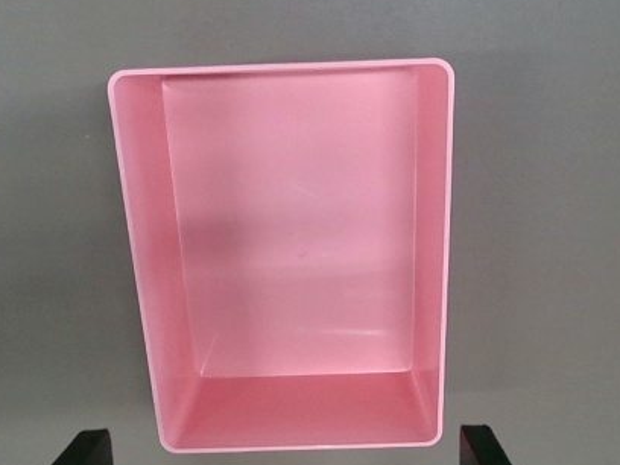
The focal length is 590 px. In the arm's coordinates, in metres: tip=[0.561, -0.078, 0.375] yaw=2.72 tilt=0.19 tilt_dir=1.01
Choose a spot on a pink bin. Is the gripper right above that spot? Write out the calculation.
Pink bin: pixel (286, 189)
Where the gripper would land: (320, 160)
Gap right in the image ≈ -0.030 m
Gap up in the image ≈ -0.026 m
Image right, in the arm's axes = (cos(yaw), sin(yaw)) = (cos(2.72), sin(2.72)) = (-0.912, 0.409)
Image up, in the arm's axes = (-sin(yaw), cos(yaw)) = (-0.409, -0.912)
Move = gap right × image right + gap up × image up = -0.030 × (-0.912, 0.409) + (-0.026) × (-0.409, -0.912) = (0.038, 0.011) m
Target = tip + move = (0.561, -0.078) + (0.038, 0.011) = (0.599, -0.067) m
Length of the move = √(0.038² + 0.011²) = 0.040 m
Lined up (within 0.02 m)? 0.040 ≥ 0.02, so no
